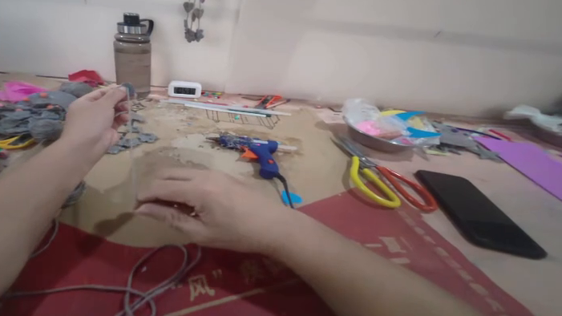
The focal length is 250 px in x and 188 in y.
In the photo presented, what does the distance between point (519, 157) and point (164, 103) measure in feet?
2.607

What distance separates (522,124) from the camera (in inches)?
38.63

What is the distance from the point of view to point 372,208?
41.1cm

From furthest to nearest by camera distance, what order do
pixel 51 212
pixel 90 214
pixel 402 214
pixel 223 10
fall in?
pixel 223 10 → pixel 402 214 → pixel 90 214 → pixel 51 212

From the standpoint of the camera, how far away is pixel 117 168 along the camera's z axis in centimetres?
32.7

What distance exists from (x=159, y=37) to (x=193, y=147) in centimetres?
39.9

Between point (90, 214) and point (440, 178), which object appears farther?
point (440, 178)

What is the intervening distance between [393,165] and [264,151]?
0.257m

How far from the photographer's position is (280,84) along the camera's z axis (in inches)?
27.68

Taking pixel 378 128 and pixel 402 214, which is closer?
pixel 402 214

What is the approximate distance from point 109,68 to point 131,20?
0.734 feet

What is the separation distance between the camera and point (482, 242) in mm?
429

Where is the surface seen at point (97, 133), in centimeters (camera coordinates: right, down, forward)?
(-20.1, -3.1, 24.2)

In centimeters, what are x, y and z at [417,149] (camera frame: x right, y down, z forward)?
(27.5, -3.4, 64.2)

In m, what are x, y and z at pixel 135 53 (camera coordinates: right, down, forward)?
(-0.317, -0.302, 0.460)

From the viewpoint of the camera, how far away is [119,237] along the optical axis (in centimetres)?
25.4

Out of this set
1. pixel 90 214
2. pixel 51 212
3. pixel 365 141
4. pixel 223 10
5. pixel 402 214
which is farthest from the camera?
pixel 365 141

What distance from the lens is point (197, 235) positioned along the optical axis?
207mm

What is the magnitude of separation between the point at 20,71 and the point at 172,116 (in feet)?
1.695

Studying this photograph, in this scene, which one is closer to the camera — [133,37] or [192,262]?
[192,262]

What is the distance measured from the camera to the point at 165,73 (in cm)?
60.8

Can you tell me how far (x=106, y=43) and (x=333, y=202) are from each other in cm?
68.9

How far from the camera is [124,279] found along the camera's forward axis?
0.228 meters
